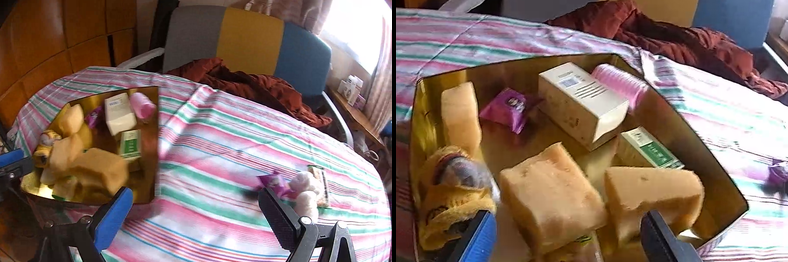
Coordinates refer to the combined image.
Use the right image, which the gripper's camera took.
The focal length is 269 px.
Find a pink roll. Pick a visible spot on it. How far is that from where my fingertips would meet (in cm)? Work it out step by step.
Where the fingertips would meet: at (567, 211), depth ≈ 13.1 cm
Pink roll: at (620, 88), depth ≈ 30.6 cm
Forward = object depth - fingertip depth = 30.6 - 13.1 = 17.5 cm
Right of the fingertips ≈ 6.1 cm
Down from the fingertips ≈ -9.7 cm
Total distance = √(forward² + right² + down²) = √(17.5² + 6.1² + (-9.7)²) = 20.9 cm
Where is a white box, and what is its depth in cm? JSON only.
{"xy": [581, 105], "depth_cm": 27.9}
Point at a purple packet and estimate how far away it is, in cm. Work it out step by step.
Position in the image: (508, 108)
Edge pixels: (499, 125), (515, 90)
Apparent size = √((515 - 499)² + (125 - 90)²) = 38 px
Real size ≈ 4.4 cm
Distance from the camera = focal length · real size / apparent size = 269 · 4.4 / 38 = 31.1 cm
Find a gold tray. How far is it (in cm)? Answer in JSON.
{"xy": [430, 117], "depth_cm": 30.4}
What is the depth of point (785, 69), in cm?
78.5
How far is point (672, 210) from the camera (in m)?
0.196
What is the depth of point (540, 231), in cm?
17.3
